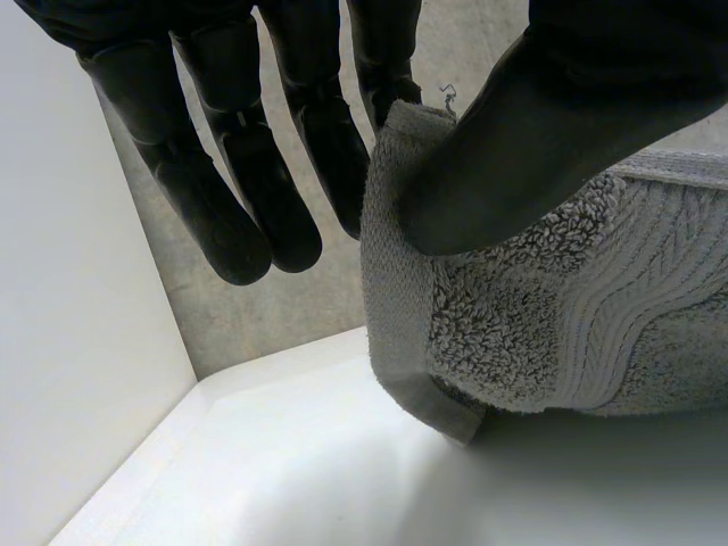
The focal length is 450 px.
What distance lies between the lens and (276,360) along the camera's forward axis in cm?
61.9

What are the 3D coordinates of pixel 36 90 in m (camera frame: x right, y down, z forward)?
(-0.358, -0.204, 0.483)

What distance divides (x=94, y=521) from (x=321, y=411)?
193mm

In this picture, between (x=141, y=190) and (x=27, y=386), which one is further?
(x=141, y=190)

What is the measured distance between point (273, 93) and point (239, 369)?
0.39 metres

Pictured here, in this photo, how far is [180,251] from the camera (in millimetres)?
648

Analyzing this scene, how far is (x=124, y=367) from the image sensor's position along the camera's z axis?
484 millimetres

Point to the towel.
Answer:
(536, 330)

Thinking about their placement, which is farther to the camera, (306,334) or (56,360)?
(306,334)

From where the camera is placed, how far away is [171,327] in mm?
624

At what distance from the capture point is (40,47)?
512 mm

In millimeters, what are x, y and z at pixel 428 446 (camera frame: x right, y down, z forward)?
(43, 116, 304)

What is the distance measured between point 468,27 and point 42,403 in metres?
0.68

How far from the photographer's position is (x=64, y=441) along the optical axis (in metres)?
0.37

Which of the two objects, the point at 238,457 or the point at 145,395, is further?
the point at 145,395

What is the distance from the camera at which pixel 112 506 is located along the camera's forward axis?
1.153 ft

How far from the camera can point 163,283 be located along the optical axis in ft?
2.12

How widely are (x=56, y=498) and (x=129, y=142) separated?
47.6cm
